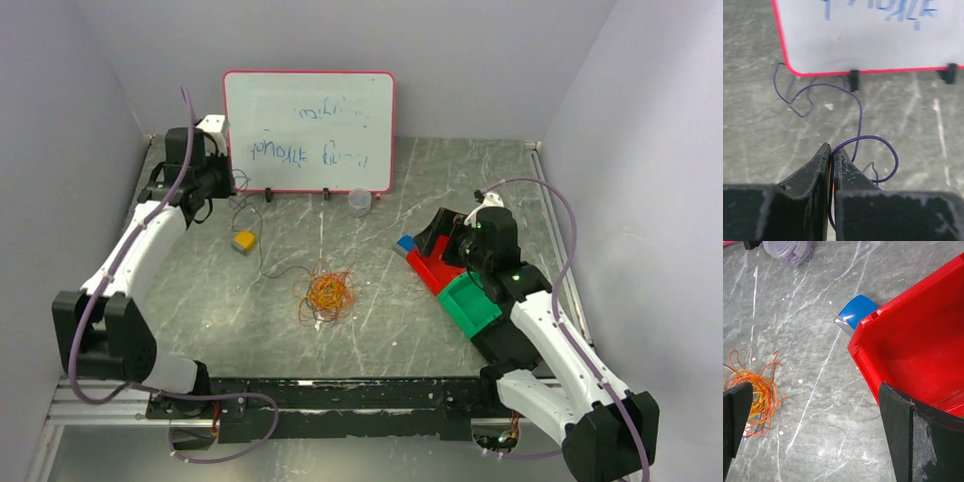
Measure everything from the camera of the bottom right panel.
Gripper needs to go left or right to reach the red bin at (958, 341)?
right
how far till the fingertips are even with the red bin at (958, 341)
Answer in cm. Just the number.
9.4
